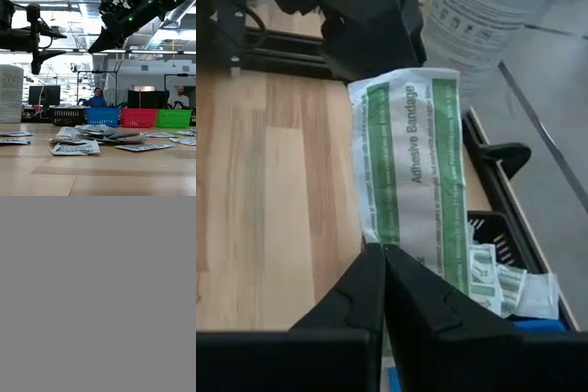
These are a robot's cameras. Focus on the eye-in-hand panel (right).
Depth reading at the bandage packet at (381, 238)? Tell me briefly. Close to 11.6 centimetres.
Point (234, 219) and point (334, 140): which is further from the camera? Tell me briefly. My answer is point (334, 140).
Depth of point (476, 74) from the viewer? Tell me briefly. Close to 40.8 centimetres.
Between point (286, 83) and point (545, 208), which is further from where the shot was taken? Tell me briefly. I think point (545, 208).
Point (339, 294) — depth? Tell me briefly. It's 7.2 centimetres away.
